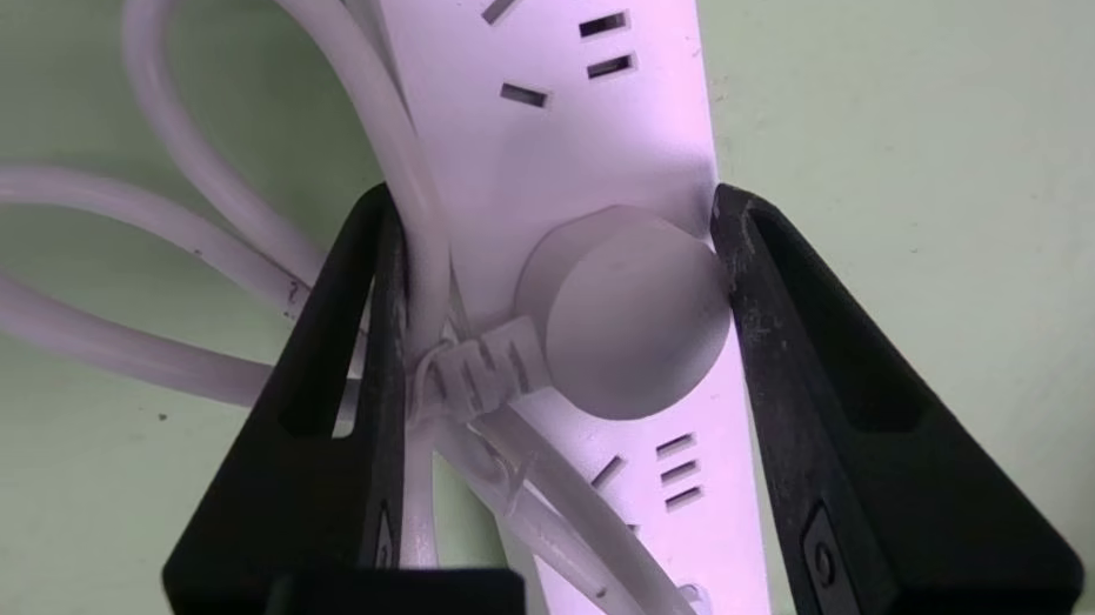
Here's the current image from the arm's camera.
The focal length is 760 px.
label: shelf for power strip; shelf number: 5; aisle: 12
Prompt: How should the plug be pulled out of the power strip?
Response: Grip it firmly by its body and pull it straight out, without tugging on the cable.

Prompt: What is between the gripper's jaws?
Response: A power strip with a plug and cables

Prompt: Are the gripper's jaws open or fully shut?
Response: The jaws are open, with a wide gap between them.

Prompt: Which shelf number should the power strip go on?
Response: The power strip should go on shelf number 5.

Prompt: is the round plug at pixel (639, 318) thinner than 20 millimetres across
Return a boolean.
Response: false

